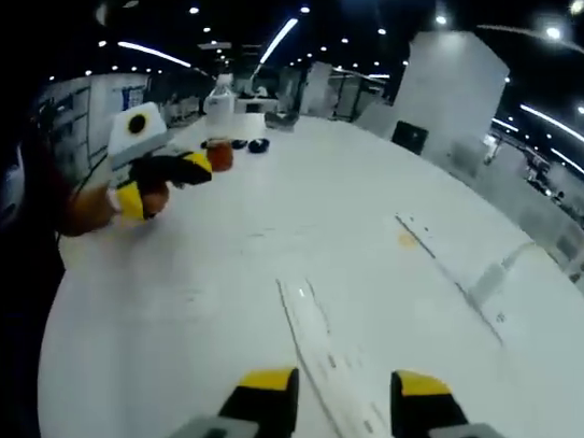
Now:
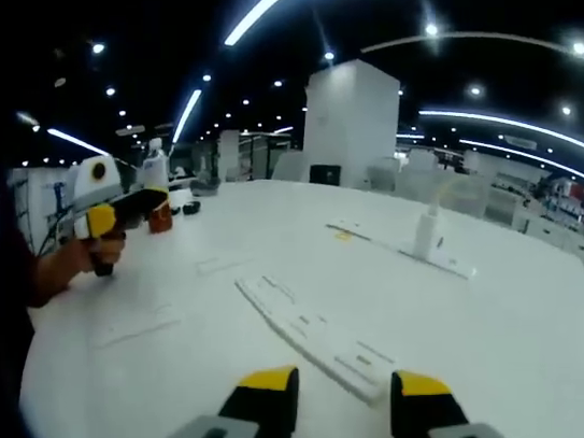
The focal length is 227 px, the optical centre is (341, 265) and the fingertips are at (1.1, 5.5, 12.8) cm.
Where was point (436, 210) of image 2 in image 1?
[510, 264]
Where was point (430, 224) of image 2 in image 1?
[499, 277]
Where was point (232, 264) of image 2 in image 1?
[282, 246]
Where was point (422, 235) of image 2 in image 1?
[485, 282]
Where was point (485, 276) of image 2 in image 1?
[523, 344]
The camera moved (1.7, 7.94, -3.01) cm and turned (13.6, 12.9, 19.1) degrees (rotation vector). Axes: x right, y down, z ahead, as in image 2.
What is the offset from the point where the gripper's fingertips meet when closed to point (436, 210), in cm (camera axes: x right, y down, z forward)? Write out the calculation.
Same point in image 1: (510, 264)
Lens distortion: large, but it mostly cancels out here
Corrected for the turn = (510, 264) rotated by (-13.6, -12.9, -19.1) degrees = (442, 273)
Parallax in y = 273 - 210 = 63 px
Pixels from centre = 273 - 265 = 8 px
Depth = (focal length * move down - pixels from centre * move ahead) / parallax = (227 * 7.94 - 8 * (-3.01)) / 63 = (1802.38 - (-24.08)) / 63 = 1826.46 / 63 = 29.0 cm
Right of the camera ~ 13.1 cm
Down from the camera ~ -7.6 cm
Offset = (right, down, depth) - fingertips = (13.1, -7.6, 29.0) - (1.1, 5.5, 12.8) = (12.0, -13.1, 16.2) cm
Would closing now pinch that exact spot? no
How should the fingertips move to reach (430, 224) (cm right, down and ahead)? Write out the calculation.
Same point in image 1: (499, 277)
Lens distortion: large, but it mostly cancels out here
Corrected for the turn = (499, 277) rotated by (-13.6, -12.9, -19.1) degrees = (439, 287)
Parallax in y = 287 - 224 = 63 px
Pixels from centre = 287 - 265 = 22 px
Depth = (focal length * move down - pixels from centre * move ahead) / parallax = (227 * 7.94 - 22 * (-3.01)) / 63 = (1802.38 - (-66.22)) / 63 = 1868.6 / 63 = 29.7 cm
Right of the camera ~ 12.5 cm
Down from the camera ~ -5.7 cm
Offset = (right, down, depth) - fingertips = (12.5, -5.7, 29.7) - (1.1, 5.5, 12.8) = (11.4, -11.2, 16.9) cm
Would closing now pinch that exact spot? no
